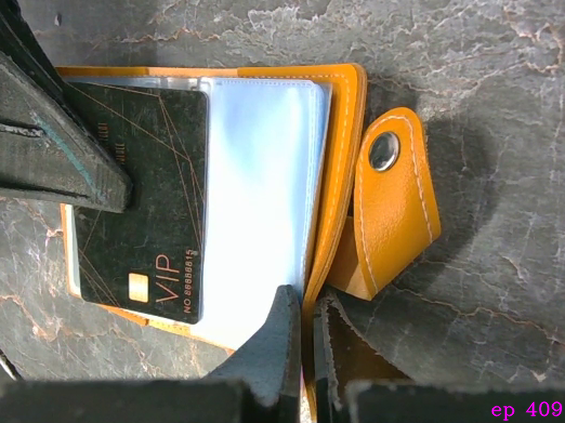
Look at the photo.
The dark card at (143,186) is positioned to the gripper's left.
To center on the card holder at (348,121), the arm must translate right.
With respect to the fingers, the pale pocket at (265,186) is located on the left.
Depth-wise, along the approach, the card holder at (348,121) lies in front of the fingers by 21 mm.
